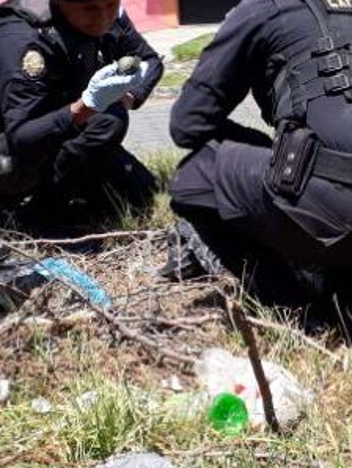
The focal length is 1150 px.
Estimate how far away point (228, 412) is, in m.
2.83
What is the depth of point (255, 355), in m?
2.67
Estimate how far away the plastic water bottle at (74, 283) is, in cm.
369.3
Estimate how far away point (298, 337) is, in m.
3.25
